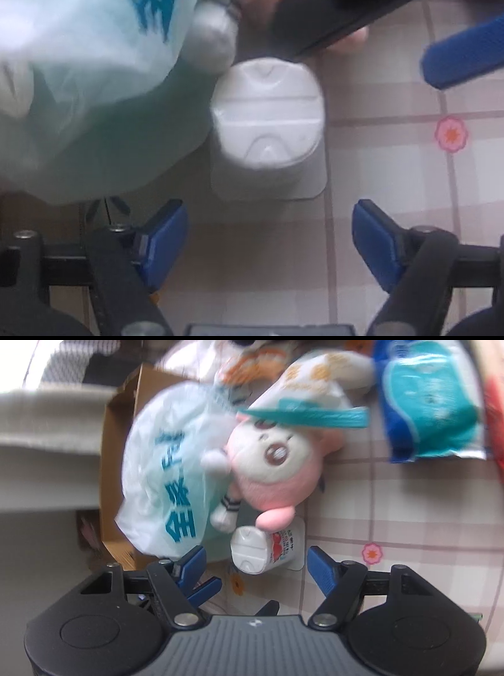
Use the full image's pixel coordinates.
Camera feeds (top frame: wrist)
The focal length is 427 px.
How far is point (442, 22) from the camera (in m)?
0.25
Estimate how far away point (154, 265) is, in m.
0.10
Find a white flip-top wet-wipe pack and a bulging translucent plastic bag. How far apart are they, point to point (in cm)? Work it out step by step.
White flip-top wet-wipe pack: pixel (266, 125), depth ≈ 17.3 cm
Bulging translucent plastic bag: pixel (49, 17), depth ≈ 10.9 cm
Offset in the image plane ≈ 7.0 cm
Depth offset = 17.3 - 10.9 = 6.4 cm
Straight-line distance = sqrt(offset in the image plane^2 + depth offset^2) = sqrt(7.0^2 + 6.4^2) = 9.5 cm
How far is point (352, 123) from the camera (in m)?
0.23
